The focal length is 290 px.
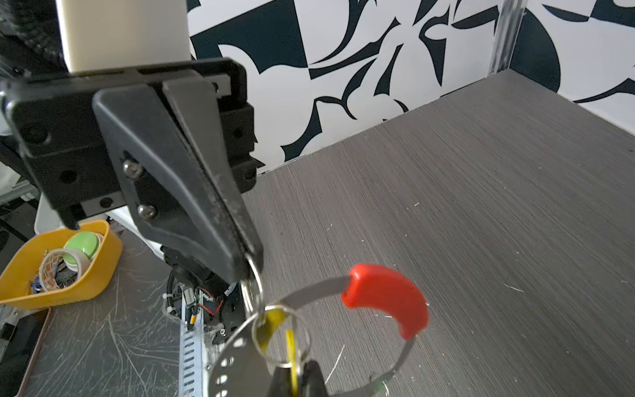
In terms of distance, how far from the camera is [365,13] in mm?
619

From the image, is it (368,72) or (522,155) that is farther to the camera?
(368,72)

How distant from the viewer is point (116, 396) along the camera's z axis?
42.0 centimetres

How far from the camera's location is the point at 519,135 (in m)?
0.598

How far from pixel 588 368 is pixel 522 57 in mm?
648

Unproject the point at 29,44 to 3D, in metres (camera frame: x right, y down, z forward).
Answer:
(-0.134, -0.067, 0.126)

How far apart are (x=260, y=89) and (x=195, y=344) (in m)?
0.497

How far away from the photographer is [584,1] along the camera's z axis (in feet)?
1.917

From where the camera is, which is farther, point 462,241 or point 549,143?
point 549,143

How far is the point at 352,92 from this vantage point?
0.723 meters

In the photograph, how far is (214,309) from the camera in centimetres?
46.9

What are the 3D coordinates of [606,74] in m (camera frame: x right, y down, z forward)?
(0.529, -0.212, 0.587)

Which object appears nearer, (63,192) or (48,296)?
(63,192)

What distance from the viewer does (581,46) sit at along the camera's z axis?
0.610m

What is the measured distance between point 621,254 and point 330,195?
1.419 feet

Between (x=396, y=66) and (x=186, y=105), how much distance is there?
2.294 feet

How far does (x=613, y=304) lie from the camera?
1.265ft
